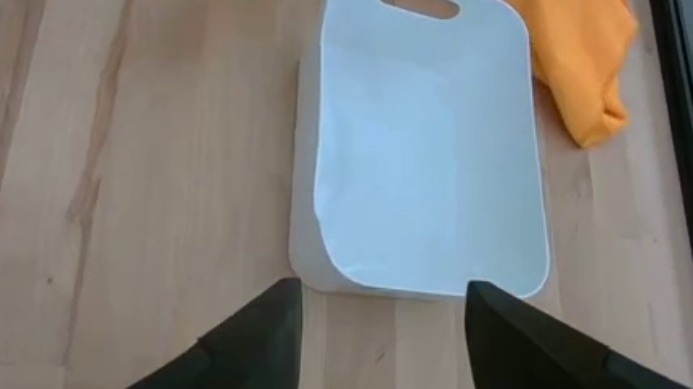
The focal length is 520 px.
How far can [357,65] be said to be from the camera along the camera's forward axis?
0.38m

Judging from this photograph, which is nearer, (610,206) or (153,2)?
(153,2)

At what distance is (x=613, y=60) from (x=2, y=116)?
454 millimetres

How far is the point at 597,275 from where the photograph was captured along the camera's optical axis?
0.42 meters

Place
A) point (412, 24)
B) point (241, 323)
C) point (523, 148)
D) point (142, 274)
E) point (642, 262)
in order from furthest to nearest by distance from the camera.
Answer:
point (642, 262)
point (412, 24)
point (523, 148)
point (142, 274)
point (241, 323)

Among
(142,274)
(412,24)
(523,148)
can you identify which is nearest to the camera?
(142,274)

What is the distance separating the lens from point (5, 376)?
250mm

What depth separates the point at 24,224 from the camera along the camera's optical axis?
272 millimetres

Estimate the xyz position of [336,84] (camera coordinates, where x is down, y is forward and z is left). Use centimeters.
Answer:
(-7.7, 36.8, 0.7)

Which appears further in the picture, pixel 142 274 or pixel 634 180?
pixel 634 180

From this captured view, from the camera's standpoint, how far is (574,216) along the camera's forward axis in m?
0.43

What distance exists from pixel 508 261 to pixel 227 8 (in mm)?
250

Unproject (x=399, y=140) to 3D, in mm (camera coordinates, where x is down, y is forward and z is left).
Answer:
(-38, 377, -38)

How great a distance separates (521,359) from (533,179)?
0.824ft

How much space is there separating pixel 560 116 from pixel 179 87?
0.32 meters

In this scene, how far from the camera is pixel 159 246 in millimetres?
296

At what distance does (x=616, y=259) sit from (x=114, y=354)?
1.253 feet

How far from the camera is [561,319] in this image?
0.39 meters

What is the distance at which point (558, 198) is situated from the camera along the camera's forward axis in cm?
42.6

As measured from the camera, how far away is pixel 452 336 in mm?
352

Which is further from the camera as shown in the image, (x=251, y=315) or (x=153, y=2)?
(x=153, y=2)

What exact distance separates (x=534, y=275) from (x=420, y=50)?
0.18m

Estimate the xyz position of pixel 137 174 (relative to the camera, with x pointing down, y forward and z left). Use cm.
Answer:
(-1.2, 30.2, 12.2)
